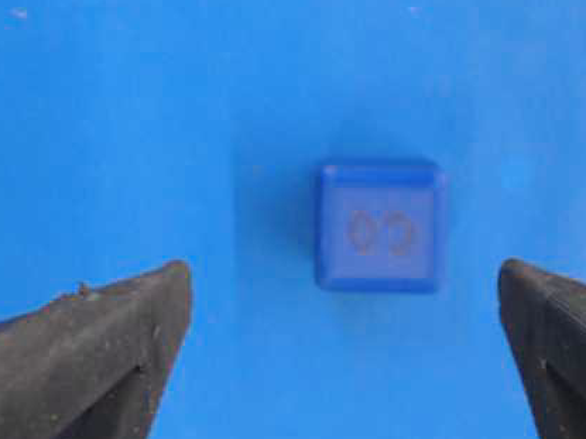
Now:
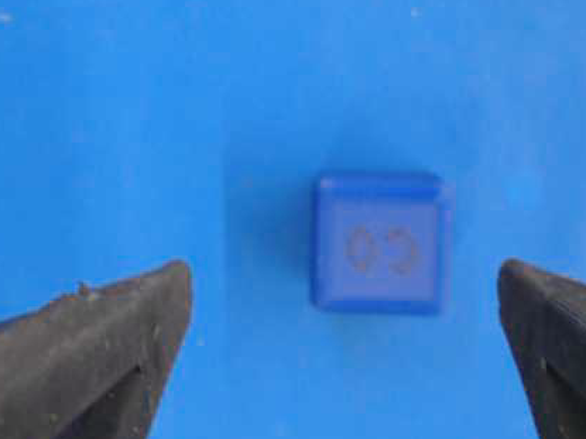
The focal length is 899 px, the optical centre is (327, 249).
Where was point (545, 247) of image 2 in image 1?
[538, 232]
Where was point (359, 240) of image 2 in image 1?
[361, 225]
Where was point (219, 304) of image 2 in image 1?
[227, 288]
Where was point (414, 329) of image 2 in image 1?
[413, 311]
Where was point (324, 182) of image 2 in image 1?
[327, 170]
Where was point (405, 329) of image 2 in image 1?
[405, 311]
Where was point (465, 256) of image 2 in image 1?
[461, 240]
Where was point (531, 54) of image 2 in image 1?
[524, 47]
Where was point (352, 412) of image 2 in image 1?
[354, 391]
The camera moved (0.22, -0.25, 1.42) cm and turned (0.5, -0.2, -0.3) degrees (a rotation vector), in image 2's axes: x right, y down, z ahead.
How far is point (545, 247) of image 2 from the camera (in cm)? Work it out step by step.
Match in image 1: (538, 232)
Lens distortion: small
Corrected for the turn = (538, 232) rotated by (-0.5, 0.2, 0.3) degrees = (541, 241)
Parallax in y = 241 - 247 = -6 px, too small to triangulate
Depth by eye ≈ 30.8 cm
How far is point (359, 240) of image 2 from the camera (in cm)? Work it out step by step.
Match in image 1: (361, 225)
Lens distortion: small
Corrected for the turn = (361, 225) rotated by (-0.5, 0.2, 0.3) degrees = (364, 233)
Parallax in y = 233 - 240 = -7 px, too small to triangulate
Depth by eye ≈ 26.7 cm
